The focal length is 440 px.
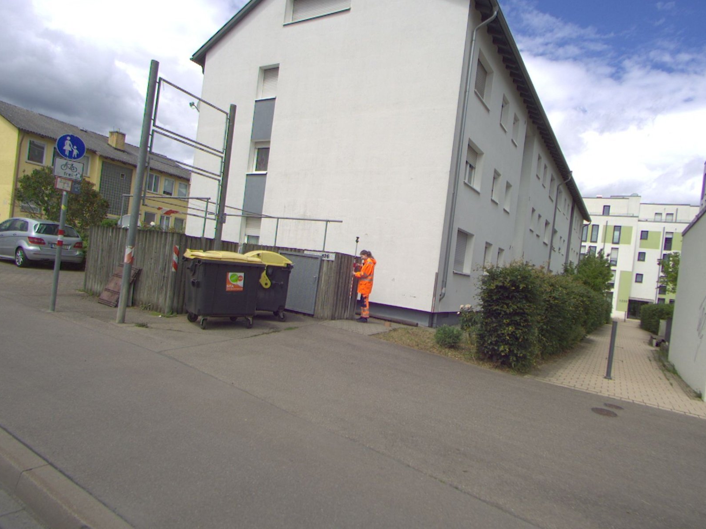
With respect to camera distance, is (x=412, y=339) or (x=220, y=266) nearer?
(x=220, y=266)

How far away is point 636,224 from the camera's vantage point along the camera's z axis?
55669 mm

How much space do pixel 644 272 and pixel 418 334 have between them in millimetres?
60719

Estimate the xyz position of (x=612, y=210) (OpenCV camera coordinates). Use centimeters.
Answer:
(3641, -719, 5963)

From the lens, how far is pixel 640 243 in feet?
190

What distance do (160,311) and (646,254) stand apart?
65329mm

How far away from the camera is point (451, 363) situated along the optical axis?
7.70 metres

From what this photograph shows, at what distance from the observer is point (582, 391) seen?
6.93 m

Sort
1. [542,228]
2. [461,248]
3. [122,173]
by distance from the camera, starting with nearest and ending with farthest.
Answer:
1. [461,248]
2. [542,228]
3. [122,173]

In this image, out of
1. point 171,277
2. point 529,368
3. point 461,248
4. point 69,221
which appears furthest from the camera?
point 69,221

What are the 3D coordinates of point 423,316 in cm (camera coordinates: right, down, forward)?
(207, 146, 1263)

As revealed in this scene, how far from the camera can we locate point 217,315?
25.6ft

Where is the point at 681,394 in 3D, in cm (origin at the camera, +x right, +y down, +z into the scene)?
(607, 231, 772)

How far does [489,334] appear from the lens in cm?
776

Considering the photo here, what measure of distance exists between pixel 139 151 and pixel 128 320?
1691 inches

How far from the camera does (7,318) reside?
7007mm

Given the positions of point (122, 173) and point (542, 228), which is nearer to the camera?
point (542, 228)

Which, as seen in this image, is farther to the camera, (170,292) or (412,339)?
(412,339)

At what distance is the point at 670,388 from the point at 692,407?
1699 mm

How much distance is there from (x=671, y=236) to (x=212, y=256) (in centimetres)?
6615

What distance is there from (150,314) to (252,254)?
7.88 feet

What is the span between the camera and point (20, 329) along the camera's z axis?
6345 millimetres

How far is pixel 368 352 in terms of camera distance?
7591mm
